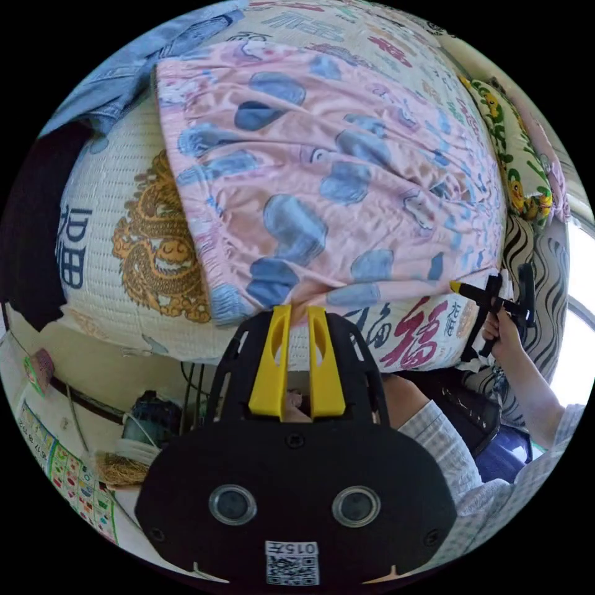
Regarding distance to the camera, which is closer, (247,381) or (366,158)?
(247,381)

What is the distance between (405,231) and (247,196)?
156 mm

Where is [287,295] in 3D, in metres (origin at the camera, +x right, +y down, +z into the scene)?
(-0.010, -0.006, 0.147)

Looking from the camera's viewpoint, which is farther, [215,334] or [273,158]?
[215,334]

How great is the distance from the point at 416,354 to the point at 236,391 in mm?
312

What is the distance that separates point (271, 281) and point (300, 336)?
60 millimetres

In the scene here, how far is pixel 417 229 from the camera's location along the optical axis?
0.519 ft

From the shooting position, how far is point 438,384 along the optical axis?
0.494 meters

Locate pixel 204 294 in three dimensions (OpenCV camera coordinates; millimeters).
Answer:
(-74, -7, 124)

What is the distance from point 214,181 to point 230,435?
14.4 cm

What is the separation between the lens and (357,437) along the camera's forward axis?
4.5 centimetres

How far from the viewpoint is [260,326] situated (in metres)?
0.100

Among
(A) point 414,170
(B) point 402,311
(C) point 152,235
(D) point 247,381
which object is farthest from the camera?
(B) point 402,311

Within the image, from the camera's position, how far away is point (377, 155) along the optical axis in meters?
0.112

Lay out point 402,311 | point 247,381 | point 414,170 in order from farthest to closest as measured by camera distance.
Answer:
point 402,311 > point 414,170 > point 247,381

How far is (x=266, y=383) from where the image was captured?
70 millimetres

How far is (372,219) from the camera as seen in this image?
0.140 meters

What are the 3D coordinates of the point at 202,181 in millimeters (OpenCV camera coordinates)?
(-67, -84, 91)

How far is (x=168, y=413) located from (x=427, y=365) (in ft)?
3.071

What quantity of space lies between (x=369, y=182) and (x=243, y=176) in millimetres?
106

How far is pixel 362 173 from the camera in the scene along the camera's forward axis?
11.8 centimetres

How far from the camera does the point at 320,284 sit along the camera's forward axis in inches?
6.15
